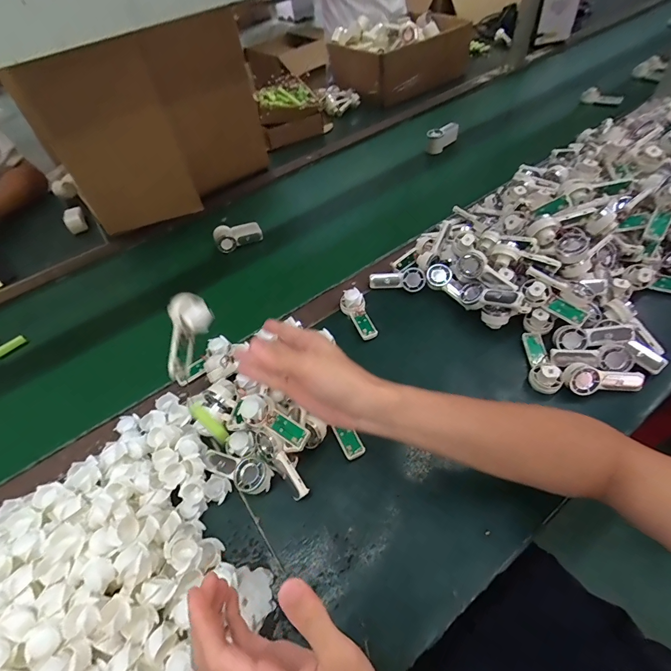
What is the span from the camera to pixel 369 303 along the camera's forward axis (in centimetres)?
60.1

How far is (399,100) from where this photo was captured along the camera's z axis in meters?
1.166

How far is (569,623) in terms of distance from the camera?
45.3cm

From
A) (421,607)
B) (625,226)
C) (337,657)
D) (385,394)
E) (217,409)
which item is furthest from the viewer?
(625,226)

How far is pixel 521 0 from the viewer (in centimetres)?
110.1

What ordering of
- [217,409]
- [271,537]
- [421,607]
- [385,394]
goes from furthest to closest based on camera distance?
[217,409]
[271,537]
[421,607]
[385,394]

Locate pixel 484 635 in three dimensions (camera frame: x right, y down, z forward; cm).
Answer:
(19.4, 39.0, 47.7)

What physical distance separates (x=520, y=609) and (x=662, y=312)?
0.482m

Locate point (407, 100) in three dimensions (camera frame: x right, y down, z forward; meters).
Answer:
(0.230, -0.746, 1.168)

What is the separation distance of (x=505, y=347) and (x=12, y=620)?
619mm

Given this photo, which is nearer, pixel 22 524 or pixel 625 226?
pixel 22 524

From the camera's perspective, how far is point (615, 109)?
3.301ft

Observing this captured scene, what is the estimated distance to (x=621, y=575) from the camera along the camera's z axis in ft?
2.286

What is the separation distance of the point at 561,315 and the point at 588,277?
7.7cm

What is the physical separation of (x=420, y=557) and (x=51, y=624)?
1.163 ft

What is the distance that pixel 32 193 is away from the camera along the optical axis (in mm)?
911

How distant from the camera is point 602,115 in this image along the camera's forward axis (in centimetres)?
99.3

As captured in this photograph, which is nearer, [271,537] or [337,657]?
[337,657]

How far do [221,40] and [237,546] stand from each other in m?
0.890

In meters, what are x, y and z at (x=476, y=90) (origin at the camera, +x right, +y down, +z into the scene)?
(0.415, -0.721, 1.079)

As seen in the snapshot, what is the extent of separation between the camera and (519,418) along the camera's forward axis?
33.6 cm

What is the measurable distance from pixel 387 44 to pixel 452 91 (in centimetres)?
23.0

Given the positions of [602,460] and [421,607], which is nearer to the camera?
[602,460]
